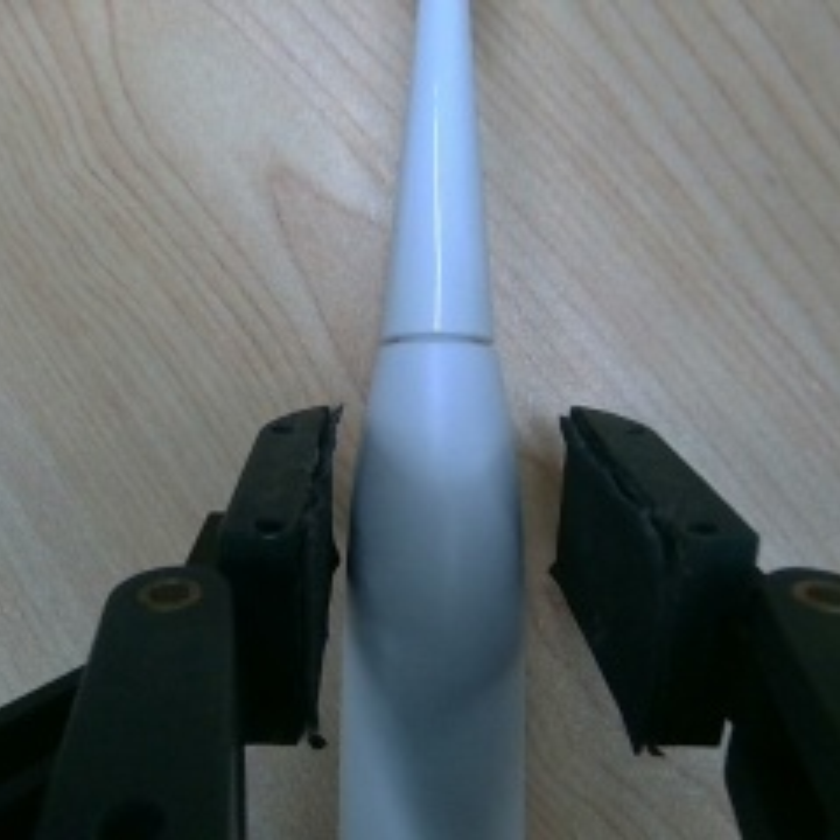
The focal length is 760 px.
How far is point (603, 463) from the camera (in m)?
0.085
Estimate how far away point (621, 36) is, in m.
0.119
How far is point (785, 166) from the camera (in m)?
0.117
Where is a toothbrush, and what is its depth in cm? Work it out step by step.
Location: (432, 638)
Edges: (365, 420), (509, 420)
Span in pixels = 509 - 365 = 144 px
Real span ≈ 1.7 cm
Distance = focal length · real span / span in pixels = 760 · 1.7 / 144 = 9.0 cm
